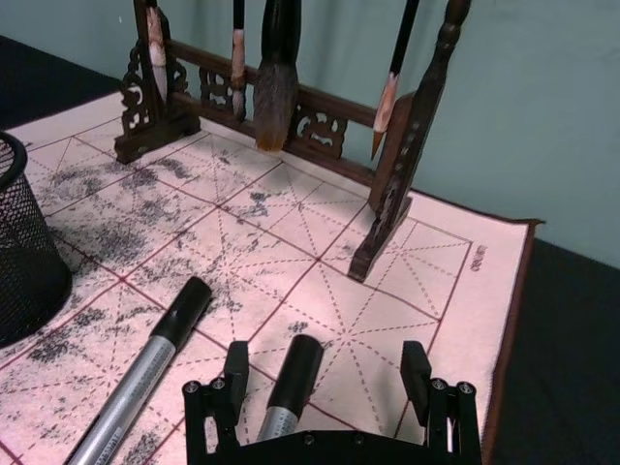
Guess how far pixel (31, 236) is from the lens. Roughly 21.1 centimetres
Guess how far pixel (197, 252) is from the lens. Roughly 29.1 centimetres
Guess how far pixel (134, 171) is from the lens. Roughly 36.0 centimetres
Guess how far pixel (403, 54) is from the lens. Roughly 22.5 centimetres
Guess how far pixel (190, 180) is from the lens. Roughly 35.8 centimetres
